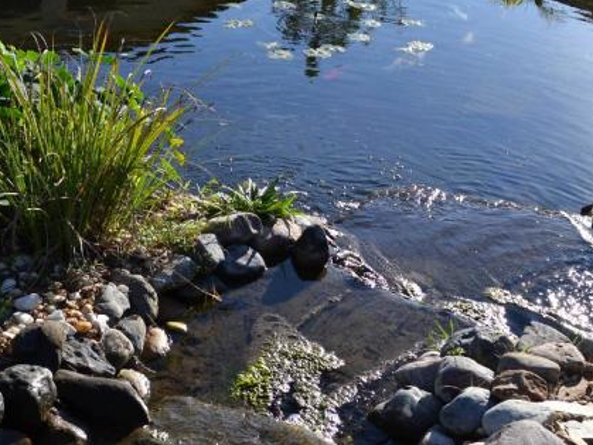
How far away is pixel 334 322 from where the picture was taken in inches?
189

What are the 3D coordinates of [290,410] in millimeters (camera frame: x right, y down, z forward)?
(-22, 726, 4137)

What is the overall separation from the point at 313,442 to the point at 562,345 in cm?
128

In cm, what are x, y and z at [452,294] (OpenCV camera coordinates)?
(75, 35, 523)

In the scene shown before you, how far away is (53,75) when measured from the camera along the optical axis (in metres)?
4.56

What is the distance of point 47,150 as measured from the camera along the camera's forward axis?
14.3 ft

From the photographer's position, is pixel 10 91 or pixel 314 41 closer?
pixel 10 91

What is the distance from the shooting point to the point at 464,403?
3.99 meters

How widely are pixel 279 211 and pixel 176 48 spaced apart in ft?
9.83

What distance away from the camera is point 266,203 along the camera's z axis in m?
5.37

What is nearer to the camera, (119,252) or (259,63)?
(119,252)

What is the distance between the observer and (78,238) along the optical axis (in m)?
4.50

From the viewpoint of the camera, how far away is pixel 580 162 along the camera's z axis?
275 inches

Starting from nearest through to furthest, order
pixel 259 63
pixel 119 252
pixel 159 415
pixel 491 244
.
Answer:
pixel 159 415
pixel 119 252
pixel 491 244
pixel 259 63

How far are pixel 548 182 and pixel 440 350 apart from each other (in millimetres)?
2400

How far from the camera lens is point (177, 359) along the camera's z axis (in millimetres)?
4408

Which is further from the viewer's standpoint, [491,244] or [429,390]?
[491,244]

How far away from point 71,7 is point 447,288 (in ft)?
15.8

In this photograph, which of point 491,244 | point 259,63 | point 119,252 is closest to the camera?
point 119,252

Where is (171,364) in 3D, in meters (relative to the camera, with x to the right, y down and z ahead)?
(-0.51, 0.58, 4.37)

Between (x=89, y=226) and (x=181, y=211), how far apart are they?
708mm

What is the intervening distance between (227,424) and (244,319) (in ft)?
2.89

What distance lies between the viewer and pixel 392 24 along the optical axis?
9214 millimetres
